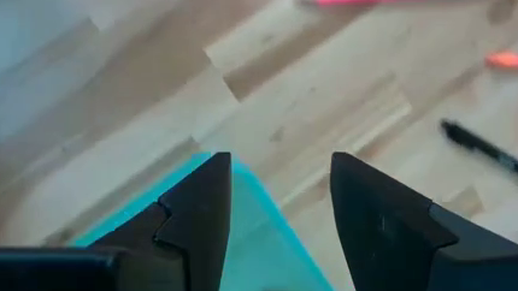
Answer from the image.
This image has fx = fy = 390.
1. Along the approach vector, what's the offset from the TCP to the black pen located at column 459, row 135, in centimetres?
20.1 centimetres.
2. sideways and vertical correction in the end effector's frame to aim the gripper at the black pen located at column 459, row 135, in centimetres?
Right 16.3 centimetres and down 8.0 centimetres.
